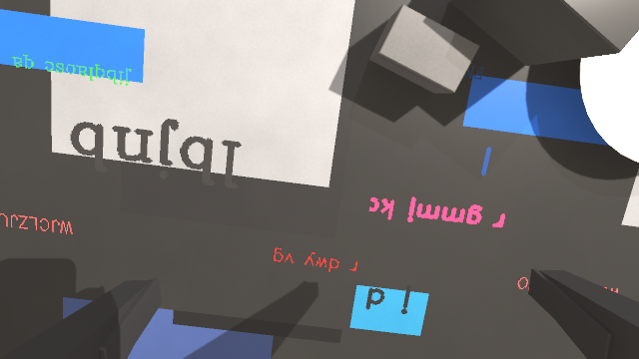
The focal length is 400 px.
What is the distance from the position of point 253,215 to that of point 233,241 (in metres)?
0.019

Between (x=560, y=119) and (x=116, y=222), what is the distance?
0.242 m

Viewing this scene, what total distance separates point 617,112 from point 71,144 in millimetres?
281

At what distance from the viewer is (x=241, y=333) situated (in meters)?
0.231

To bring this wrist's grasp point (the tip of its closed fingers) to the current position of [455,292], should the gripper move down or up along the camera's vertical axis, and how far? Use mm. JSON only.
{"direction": "down", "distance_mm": 35}

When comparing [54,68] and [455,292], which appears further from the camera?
[455,292]

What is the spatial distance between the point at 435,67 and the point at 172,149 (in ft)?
0.445

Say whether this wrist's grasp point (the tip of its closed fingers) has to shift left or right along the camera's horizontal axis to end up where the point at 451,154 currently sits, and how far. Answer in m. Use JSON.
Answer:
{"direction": "right", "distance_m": 0.062}

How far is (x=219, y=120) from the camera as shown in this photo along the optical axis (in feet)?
0.673

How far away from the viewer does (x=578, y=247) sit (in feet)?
0.724

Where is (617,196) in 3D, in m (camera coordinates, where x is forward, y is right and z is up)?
(0.215, 0.161, -0.009)

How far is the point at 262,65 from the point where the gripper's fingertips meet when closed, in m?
0.129

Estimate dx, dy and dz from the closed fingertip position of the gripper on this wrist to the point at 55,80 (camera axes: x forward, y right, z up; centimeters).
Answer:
(8.9, -14.1, 8.0)

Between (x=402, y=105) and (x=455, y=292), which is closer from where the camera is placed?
(x=402, y=105)

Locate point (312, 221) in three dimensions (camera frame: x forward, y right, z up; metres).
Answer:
(0.217, -0.004, -0.023)

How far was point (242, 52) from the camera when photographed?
7.80 inches

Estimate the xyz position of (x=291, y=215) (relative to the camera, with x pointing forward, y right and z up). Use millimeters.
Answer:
(216, -15, -19)

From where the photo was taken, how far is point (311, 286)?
225 mm

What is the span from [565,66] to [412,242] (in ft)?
0.390

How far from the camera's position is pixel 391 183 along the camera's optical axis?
21.2 centimetres

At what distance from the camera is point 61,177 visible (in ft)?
0.692

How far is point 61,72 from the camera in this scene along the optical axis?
200 mm

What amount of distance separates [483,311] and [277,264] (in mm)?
122

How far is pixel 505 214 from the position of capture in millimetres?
216

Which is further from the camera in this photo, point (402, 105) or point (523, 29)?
point (402, 105)
